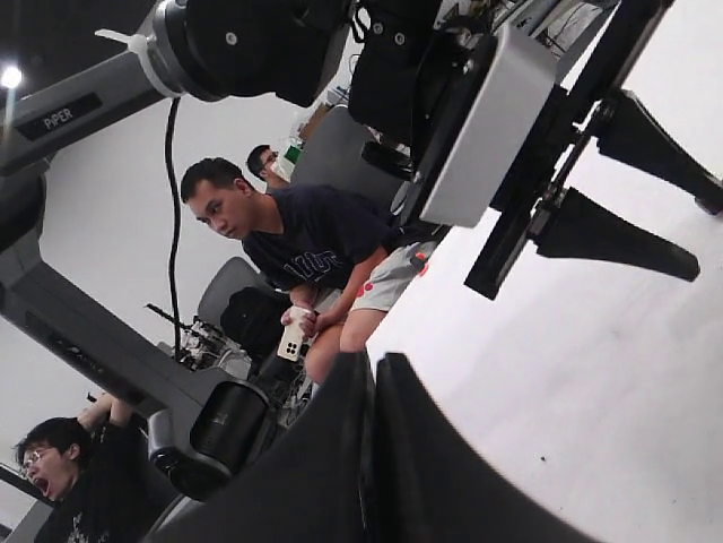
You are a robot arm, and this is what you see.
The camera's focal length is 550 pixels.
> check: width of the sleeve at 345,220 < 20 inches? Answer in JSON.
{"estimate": true}
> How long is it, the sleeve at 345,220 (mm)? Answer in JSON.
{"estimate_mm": 289}
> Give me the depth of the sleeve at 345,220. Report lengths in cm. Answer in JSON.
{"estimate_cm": 184.2}
